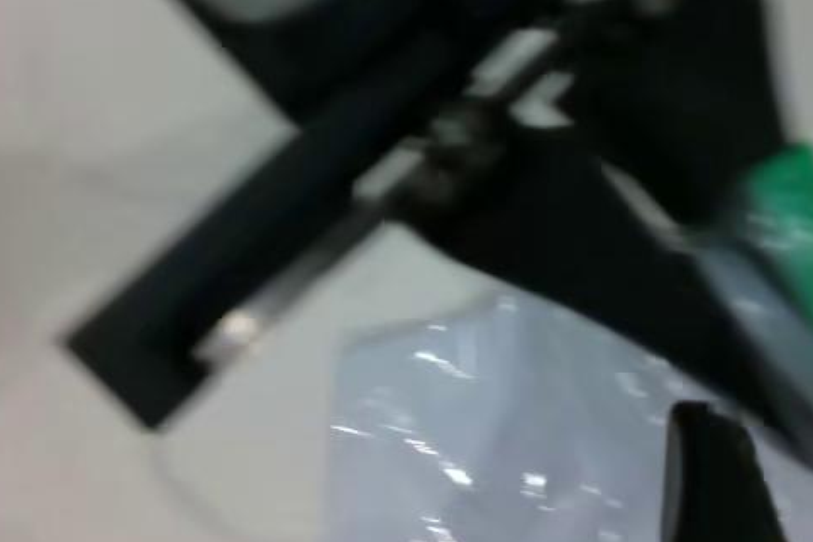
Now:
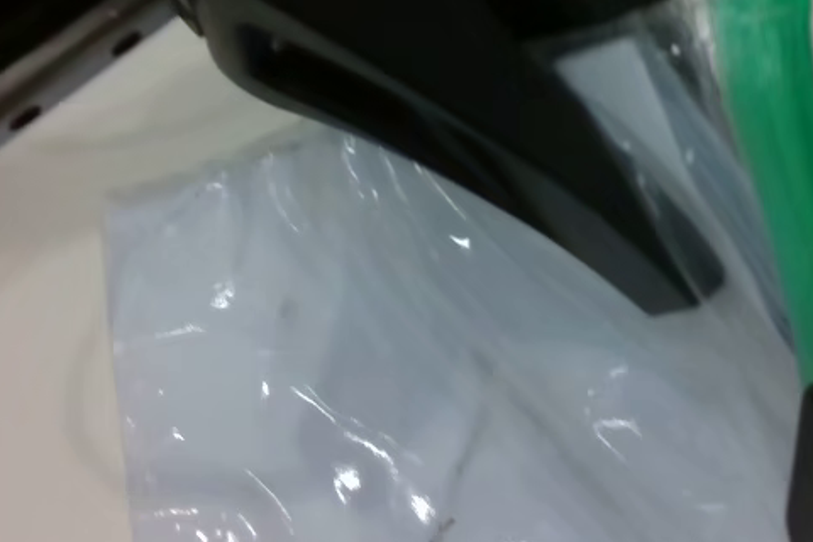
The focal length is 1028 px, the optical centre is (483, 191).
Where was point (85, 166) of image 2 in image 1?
[185, 181]
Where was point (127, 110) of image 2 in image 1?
[224, 125]
